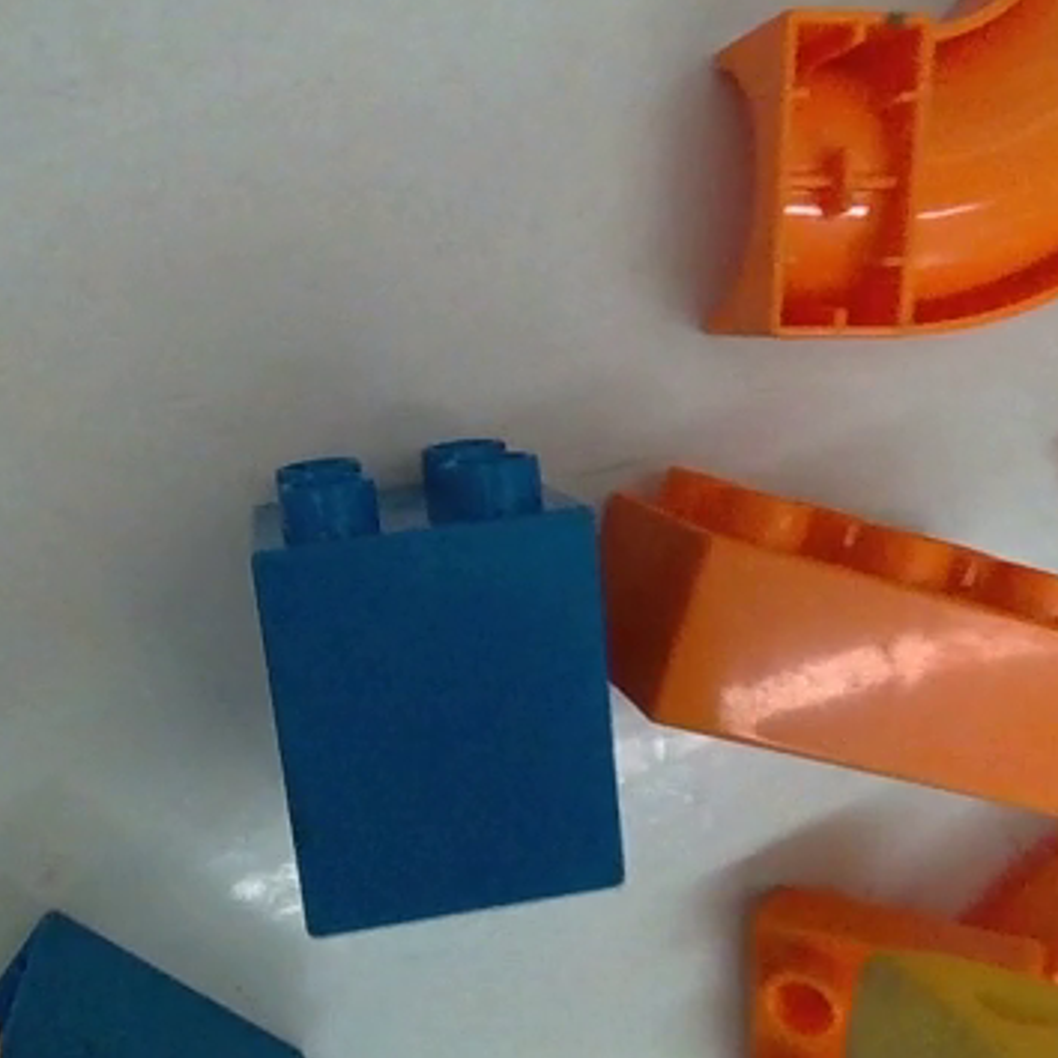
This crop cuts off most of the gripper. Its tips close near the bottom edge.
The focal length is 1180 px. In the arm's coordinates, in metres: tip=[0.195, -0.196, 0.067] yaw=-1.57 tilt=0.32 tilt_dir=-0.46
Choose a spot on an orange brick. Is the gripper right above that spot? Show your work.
Orange brick: at (862, 647)
Spot straight below the gripper: (387, 907)
Offset right in the picture ≈ 0.047 m
Offset up in the picture ≈ 0.024 m
Picture right, in the arm's axes = (cos(yaw), sin(yaw)) = (cos(-1.57), sin(-1.57)) = (0.001, -1.000)
Picture up, in the arm's axes = (-sin(yaw), cos(yaw)) = (1.000, 0.001)
Move = offset right · picture right + offset up · picture up = 0.047 · (0.001, -1.000) + 0.024 · (1.000, 0.001) = (0.024, -0.047) m
New position = tip + move = (0.195, -0.196) + (0.024, -0.047) = (0.219, -0.243) m
Length of the move = √(0.024² + (-0.047)²) = 0.053 m
Lined up (within 0.02 m)? 0.053 ≥ 0.02, so no
